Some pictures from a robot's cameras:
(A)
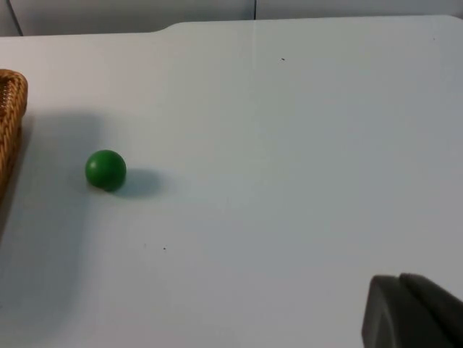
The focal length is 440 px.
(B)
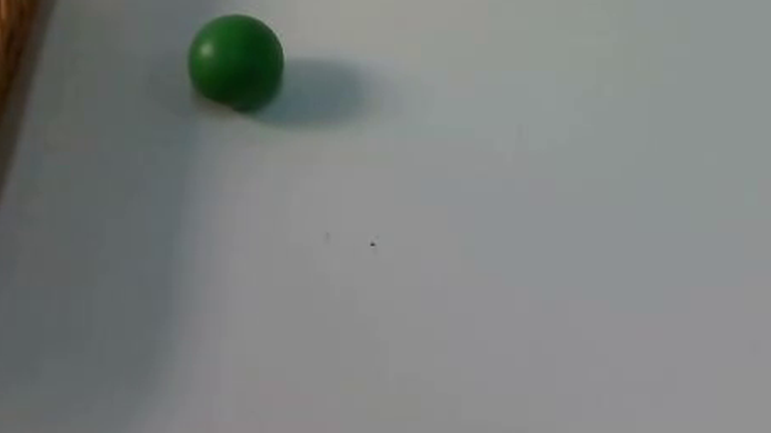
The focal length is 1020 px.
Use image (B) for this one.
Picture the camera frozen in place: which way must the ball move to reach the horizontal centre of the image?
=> right
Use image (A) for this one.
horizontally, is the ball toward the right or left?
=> left
